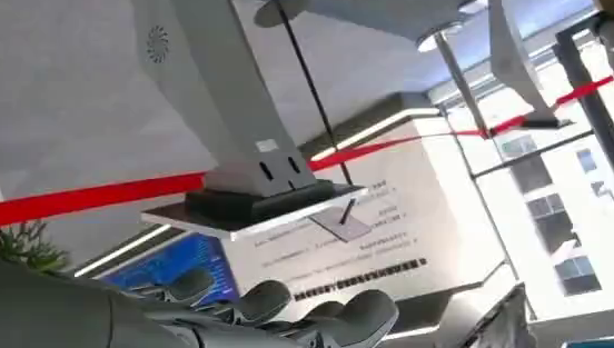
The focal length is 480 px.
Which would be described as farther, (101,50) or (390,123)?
(390,123)

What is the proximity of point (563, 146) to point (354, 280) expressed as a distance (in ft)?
8.952

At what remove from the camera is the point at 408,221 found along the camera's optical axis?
5.412 meters

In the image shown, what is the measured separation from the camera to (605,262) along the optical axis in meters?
5.441

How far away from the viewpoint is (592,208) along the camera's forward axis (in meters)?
5.493

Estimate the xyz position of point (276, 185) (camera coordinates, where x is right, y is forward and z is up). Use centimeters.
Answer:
(-7.2, 108.1, -2.6)

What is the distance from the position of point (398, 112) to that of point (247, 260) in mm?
2628

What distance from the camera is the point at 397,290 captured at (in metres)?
5.479

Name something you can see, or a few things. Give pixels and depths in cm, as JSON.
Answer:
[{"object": "grey slanted stand", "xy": [198, 45], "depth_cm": 111.2}]

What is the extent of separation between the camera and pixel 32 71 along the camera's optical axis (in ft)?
6.642

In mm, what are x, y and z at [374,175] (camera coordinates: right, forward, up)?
(735, 5533, -18)

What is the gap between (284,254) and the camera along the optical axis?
5.975 meters

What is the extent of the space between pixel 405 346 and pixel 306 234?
66.46 inches

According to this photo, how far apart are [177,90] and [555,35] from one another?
17.214 feet

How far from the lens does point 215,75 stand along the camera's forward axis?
111.3 cm

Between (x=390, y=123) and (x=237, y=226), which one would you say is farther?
(x=390, y=123)

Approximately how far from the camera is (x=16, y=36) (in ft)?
5.717

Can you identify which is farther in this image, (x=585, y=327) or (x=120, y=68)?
(x=585, y=327)
